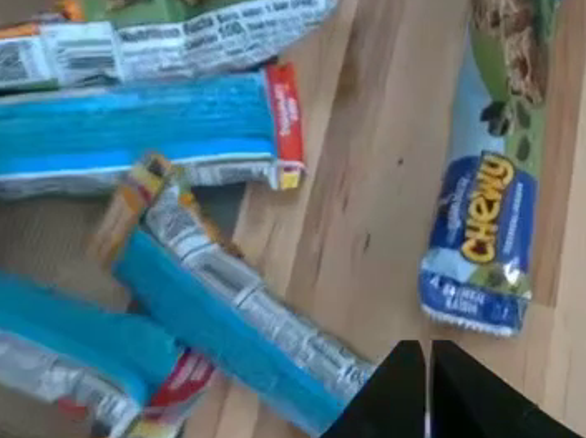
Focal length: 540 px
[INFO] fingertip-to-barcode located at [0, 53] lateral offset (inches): left by 4.5
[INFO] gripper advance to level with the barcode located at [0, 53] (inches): 2.5
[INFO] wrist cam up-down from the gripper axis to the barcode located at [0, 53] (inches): up by 2.3
